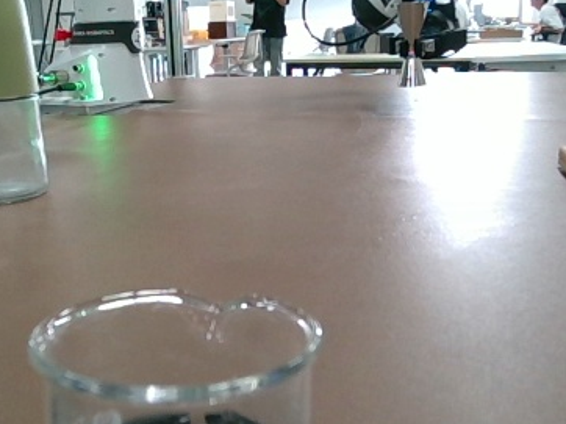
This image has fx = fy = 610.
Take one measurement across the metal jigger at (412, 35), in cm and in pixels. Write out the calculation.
Physical size ≈ 13.1 cm
Endpoints: (412, 2), (412, 85)
Size in pixels = 85 − 2 = 83 px
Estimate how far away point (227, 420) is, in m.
0.13
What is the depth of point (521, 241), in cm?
36.7
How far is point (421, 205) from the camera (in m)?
0.45
